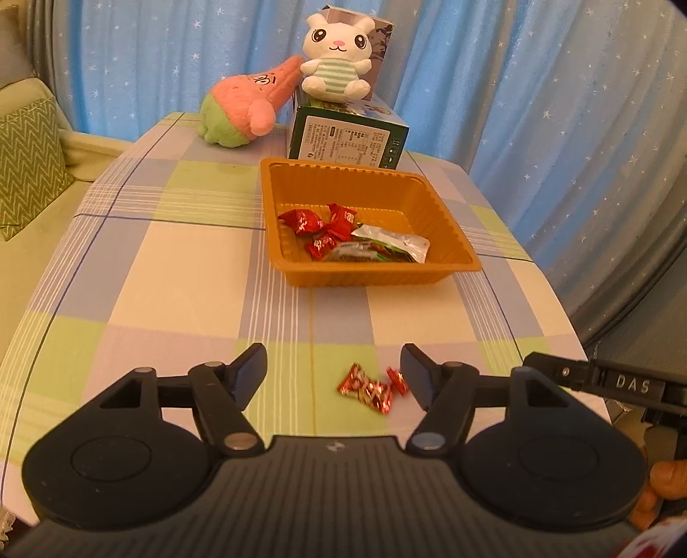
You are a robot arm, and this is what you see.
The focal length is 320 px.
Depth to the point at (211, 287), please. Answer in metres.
around 0.344 metres
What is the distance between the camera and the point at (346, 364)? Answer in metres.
around 0.321 metres
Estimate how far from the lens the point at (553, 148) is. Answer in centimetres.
around 72.5 centimetres
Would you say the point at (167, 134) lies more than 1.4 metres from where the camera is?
no
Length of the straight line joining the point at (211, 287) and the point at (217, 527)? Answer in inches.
around 13.1 inches
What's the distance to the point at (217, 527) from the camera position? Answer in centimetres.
around 3.6 centimetres
